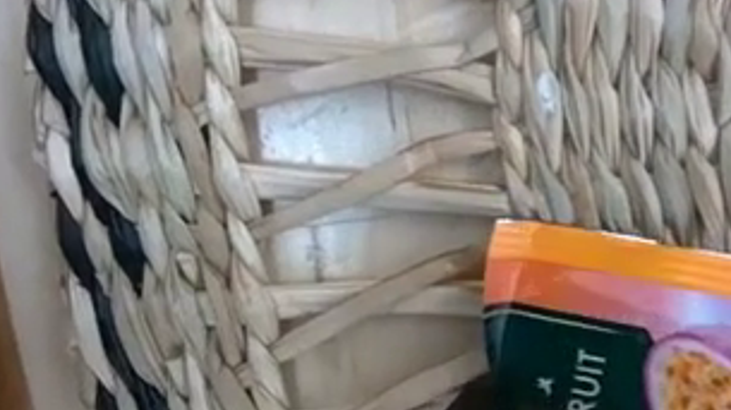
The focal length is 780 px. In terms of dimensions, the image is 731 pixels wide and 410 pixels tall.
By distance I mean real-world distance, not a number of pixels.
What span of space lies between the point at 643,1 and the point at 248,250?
6.0 centimetres

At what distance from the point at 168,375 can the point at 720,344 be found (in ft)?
0.245

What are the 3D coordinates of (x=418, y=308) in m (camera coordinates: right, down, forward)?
(0.007, 0.014, 0.105)

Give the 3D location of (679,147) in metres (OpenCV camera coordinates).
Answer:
(0.041, -0.007, 0.098)

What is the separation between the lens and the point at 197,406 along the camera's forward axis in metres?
0.109

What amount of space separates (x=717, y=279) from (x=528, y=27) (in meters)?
0.040

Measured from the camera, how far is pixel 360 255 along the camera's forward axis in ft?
0.344

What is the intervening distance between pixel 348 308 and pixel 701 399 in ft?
0.158

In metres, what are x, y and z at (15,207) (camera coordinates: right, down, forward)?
(-0.047, 0.001, 0.111)

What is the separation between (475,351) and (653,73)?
1.70 inches

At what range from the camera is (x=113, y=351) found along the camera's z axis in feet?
0.362

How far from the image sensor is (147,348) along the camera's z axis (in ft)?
0.360

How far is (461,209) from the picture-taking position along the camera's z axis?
10.2 cm

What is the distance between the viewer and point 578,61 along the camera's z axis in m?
0.098

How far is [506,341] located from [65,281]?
6.1cm

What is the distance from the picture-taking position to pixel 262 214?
0.346 ft

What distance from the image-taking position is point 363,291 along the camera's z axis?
0.105 m

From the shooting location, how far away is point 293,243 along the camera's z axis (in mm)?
105
